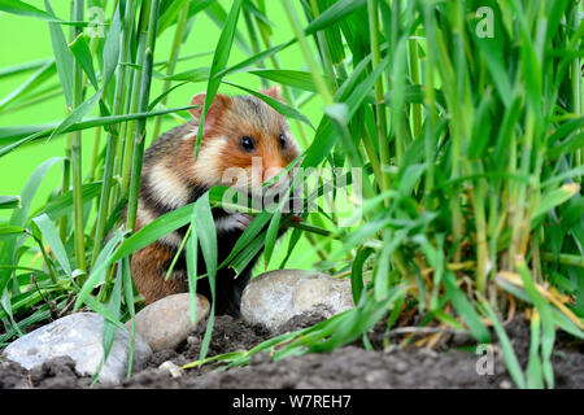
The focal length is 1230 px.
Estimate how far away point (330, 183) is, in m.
0.86
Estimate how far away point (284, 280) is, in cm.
88.1
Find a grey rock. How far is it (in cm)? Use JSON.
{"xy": [293, 296], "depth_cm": 86.2}
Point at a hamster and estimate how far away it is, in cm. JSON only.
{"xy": [191, 178], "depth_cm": 94.5}
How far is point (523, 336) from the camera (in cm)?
67.4
